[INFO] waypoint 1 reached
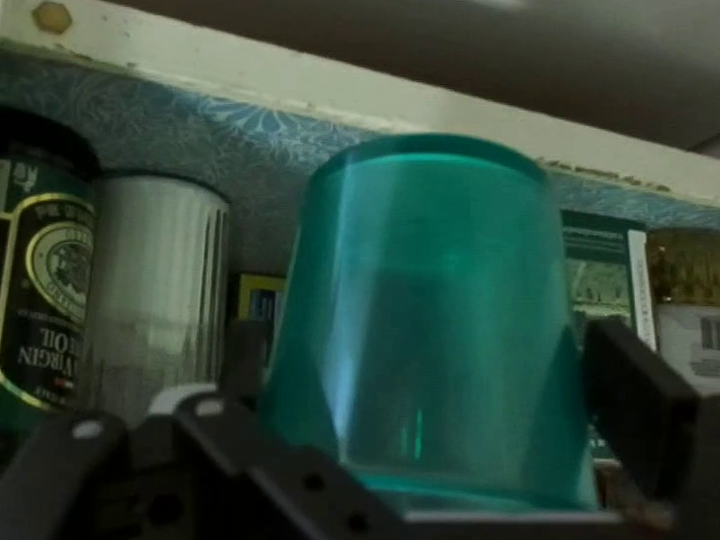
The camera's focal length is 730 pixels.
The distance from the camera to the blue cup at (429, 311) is 15 centimeters.
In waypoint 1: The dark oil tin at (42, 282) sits 24 centimeters from the camera.
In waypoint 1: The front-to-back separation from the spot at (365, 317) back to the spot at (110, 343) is 12 centimeters.
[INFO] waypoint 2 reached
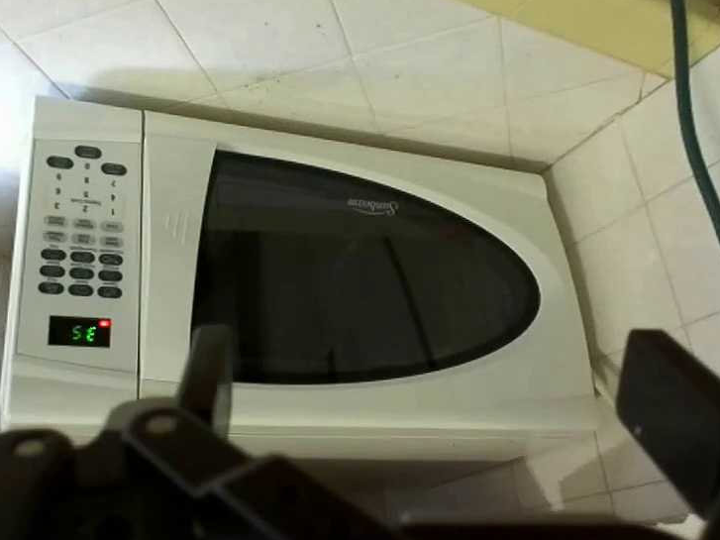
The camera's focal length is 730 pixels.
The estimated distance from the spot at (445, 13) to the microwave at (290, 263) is 21 centimeters.
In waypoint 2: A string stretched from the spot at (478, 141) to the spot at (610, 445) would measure 29 centimeters.
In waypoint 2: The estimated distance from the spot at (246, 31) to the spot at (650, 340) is 43 centimeters.
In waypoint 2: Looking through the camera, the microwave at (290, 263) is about 54 centimeters away.
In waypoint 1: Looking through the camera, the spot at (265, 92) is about 25 centimeters away.
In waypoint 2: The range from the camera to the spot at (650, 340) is 15 centimeters.
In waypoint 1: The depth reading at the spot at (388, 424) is 14 centimeters.
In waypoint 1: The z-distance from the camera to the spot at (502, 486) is 14 centimeters.
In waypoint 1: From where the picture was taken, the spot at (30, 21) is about 21 centimeters away.
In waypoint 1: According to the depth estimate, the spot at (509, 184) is 17 centimeters from the camera.
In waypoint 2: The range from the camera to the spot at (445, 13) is 53 centimeters.
